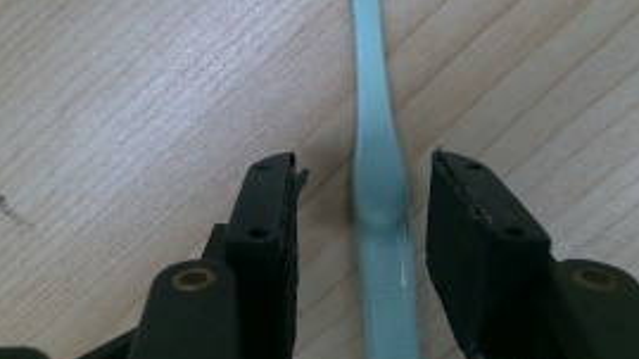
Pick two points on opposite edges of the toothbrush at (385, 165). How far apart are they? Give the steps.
Physical size ≈ 1.1 cm
Edges: (354, 167), (404, 164)
Size in the image = √((404 − 354)² + (167 − 164)²) = 50 px
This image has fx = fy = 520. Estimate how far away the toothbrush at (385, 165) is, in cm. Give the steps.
Distance from the camera = focal length × physical size ÷ size in the image = 520 × 1.1 ÷ 50 = 11.4 cm
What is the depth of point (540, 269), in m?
0.073
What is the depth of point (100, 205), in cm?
12.6
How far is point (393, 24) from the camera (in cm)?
11.4
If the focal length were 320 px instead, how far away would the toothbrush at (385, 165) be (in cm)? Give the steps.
Distance from the camera = focal length × physical size ÷ size in the image = 320 × 1.1 ÷ 50 = 7.0 cm
